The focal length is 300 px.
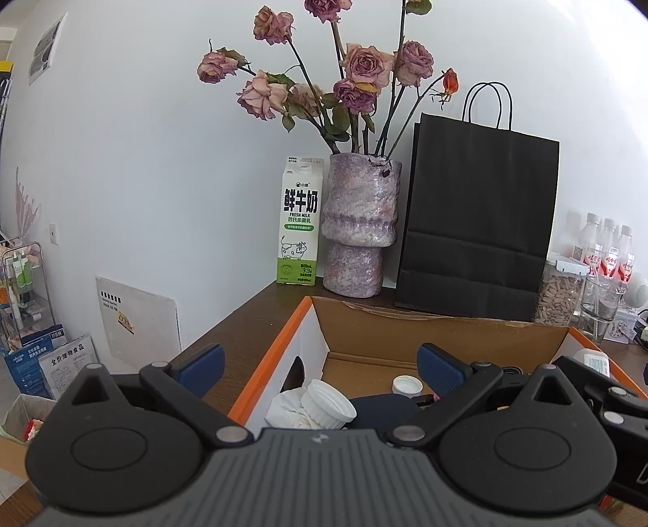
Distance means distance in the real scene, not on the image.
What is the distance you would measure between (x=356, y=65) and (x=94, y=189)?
3.093 feet

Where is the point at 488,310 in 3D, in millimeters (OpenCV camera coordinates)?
(287, 69, 462)

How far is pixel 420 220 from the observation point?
467mm

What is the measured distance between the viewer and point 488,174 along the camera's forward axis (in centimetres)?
42.3

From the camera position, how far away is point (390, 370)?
1.042 feet

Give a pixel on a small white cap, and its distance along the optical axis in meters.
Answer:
(407, 384), 0.278 meters

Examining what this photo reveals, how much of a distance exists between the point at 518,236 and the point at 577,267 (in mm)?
142

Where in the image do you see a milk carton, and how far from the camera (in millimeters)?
(297,226), 537 millimeters

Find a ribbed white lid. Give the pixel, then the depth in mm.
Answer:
(328,408), 190 mm

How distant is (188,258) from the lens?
74.4 centimetres

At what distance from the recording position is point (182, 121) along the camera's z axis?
0.65 meters

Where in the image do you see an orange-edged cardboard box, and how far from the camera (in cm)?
(280, 348), 21.7 cm

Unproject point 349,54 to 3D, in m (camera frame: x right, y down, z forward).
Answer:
(0.037, -0.292, 0.332)

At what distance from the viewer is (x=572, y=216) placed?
47.1cm

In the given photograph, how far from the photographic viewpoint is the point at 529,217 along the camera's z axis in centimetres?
40.7

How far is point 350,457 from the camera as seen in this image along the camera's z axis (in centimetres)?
5.2

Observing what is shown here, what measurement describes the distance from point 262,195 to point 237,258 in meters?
0.16

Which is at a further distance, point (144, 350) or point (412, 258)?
point (144, 350)

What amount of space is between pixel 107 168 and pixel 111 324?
56.5 cm

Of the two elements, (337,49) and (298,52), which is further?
(298,52)

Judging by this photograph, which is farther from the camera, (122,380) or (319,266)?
(319,266)
